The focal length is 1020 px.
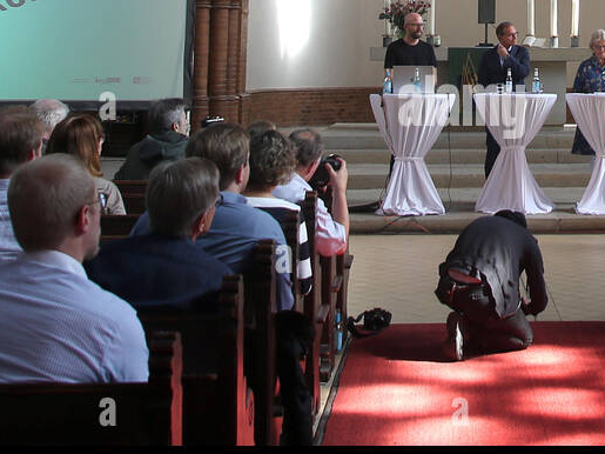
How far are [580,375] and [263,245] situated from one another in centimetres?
190

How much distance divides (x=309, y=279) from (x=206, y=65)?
8144 millimetres

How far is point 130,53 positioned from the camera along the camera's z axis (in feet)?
28.4

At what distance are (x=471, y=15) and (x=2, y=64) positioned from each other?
6.97 meters

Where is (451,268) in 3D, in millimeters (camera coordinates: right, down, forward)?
(592, 168, 4046)

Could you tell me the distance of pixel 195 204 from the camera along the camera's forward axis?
2502 millimetres

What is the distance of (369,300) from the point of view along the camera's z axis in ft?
17.6

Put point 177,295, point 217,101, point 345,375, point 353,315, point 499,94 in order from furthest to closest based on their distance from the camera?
point 217,101 > point 499,94 > point 353,315 > point 345,375 > point 177,295

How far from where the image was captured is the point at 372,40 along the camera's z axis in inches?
523

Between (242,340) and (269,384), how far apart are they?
518mm

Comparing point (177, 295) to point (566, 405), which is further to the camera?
point (566, 405)

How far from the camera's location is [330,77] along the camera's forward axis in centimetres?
1310

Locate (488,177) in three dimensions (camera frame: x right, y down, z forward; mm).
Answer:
(1389, -371, 7571)

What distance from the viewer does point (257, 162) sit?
355 cm

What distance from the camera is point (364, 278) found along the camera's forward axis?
5.92 metres

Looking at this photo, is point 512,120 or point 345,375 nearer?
point 345,375

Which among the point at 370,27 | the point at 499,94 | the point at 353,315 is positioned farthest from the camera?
the point at 370,27

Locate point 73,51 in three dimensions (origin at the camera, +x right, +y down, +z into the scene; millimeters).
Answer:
(-1797, -1404, 8434)

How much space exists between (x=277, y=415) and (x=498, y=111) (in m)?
4.73

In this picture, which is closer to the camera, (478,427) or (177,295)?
(177,295)

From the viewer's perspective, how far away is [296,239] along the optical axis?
3.07 metres

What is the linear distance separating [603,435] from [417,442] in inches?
23.1

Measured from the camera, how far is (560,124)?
33.2 feet
